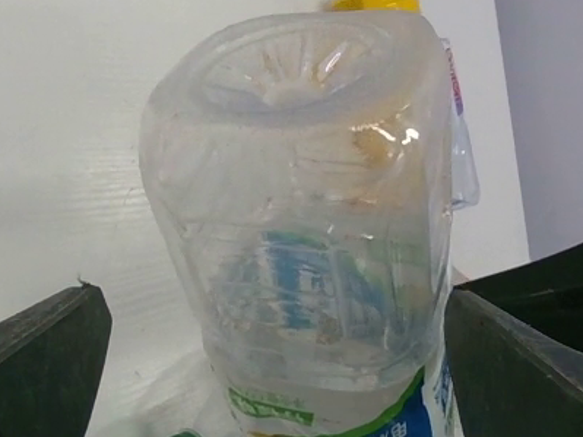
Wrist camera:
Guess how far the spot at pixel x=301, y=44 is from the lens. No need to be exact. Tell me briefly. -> The spot at pixel x=301, y=44 lies at roughly 14 centimeters from the camera.
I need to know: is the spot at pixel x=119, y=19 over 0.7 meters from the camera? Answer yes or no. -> no
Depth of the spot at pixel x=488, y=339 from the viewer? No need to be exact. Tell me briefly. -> From the lens, the spot at pixel x=488, y=339 is about 11 centimeters away.
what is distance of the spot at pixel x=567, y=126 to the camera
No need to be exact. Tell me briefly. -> From the viewpoint of this photo, the spot at pixel x=567, y=126 is 77 centimeters away.
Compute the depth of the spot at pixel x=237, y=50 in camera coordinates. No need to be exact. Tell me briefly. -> The camera is separated from the spot at pixel x=237, y=50 by 14 centimeters.
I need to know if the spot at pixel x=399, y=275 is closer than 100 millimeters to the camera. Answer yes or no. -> no
